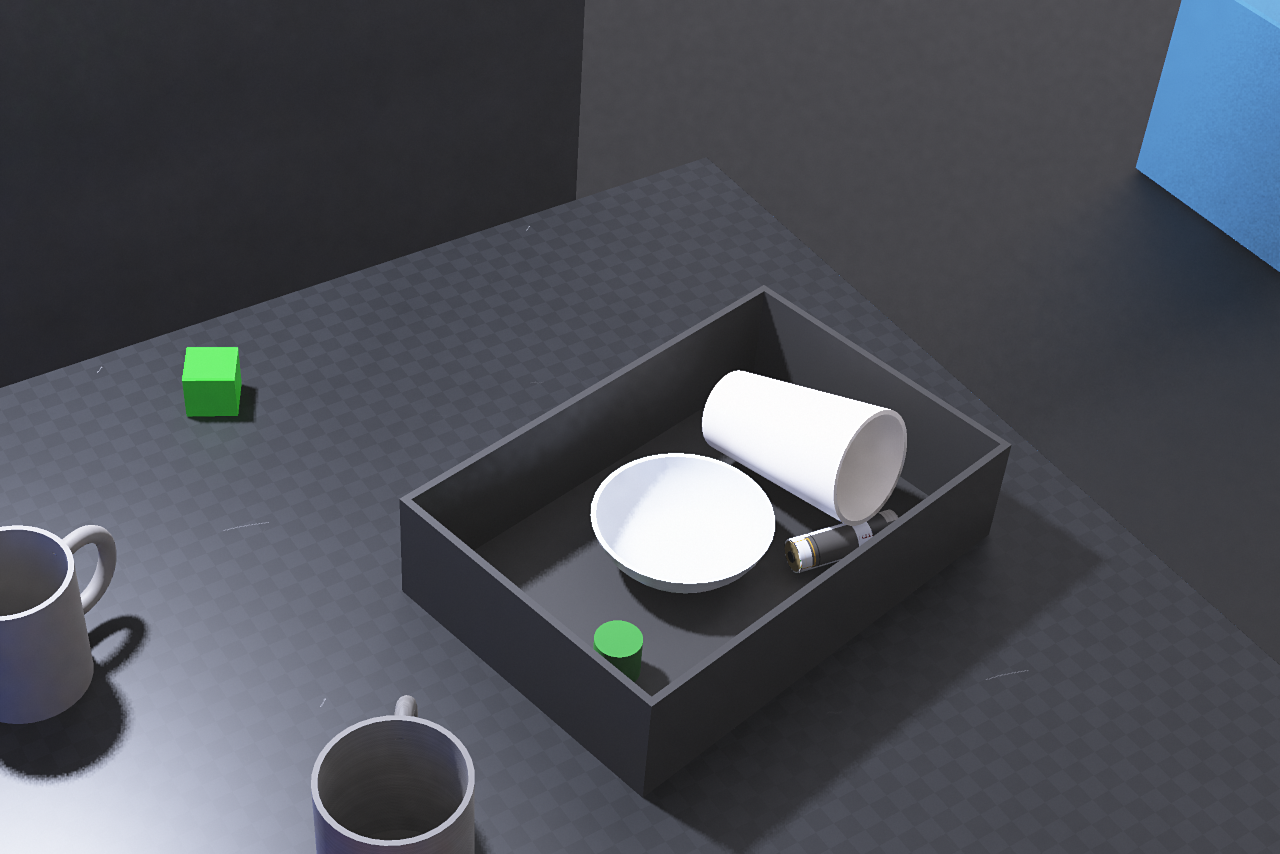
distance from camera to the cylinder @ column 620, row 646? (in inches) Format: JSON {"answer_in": 42.7}
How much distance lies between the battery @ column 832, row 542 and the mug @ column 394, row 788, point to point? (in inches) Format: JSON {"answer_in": 12.4}
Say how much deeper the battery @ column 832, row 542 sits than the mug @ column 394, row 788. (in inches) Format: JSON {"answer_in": 6.8}
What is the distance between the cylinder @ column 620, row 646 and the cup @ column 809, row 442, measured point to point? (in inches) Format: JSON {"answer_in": 6.7}
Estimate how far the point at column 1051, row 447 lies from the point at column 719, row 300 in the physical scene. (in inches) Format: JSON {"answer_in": 48.7}
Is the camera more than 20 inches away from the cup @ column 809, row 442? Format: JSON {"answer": true}
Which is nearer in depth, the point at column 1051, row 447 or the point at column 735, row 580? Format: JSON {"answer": "point at column 735, row 580"}
